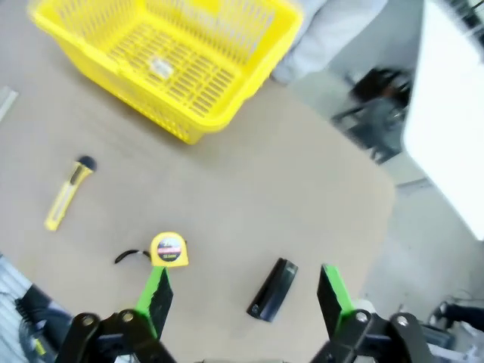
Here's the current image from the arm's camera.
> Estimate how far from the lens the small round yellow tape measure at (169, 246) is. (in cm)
42.8
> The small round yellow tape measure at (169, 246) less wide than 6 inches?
yes
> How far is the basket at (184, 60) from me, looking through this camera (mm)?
496
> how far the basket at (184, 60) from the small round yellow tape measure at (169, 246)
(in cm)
35.2
